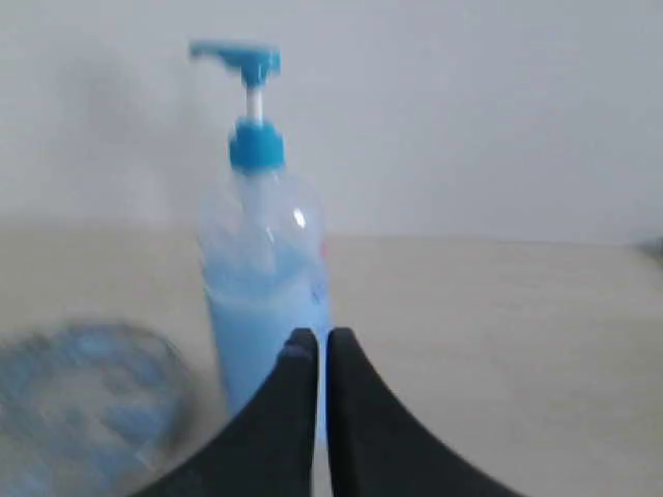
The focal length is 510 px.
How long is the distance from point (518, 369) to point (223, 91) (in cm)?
44.0

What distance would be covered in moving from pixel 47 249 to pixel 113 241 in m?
0.099

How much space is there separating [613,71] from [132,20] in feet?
1.798

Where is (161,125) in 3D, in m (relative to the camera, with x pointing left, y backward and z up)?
(0.210, -0.639, 0.126)

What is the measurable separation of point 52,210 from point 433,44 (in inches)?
21.39

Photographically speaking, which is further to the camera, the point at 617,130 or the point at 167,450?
the point at 617,130

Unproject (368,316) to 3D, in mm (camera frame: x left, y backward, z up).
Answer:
(-40, -532, -93)

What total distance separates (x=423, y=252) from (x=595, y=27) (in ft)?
1.043

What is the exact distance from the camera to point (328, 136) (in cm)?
62.8

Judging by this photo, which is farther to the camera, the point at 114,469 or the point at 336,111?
the point at 336,111

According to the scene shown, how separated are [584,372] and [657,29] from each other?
39.0 cm

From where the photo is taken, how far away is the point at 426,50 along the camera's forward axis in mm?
580

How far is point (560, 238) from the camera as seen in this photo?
672 millimetres

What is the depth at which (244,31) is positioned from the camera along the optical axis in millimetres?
580

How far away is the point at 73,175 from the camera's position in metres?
0.678

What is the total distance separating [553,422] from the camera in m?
0.382

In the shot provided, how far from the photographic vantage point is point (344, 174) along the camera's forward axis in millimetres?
649

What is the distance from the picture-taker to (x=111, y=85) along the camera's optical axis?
62.2 cm

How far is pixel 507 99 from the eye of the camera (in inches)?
23.61

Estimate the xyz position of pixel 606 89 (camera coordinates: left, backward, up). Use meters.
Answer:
(-0.317, -0.591, 0.158)
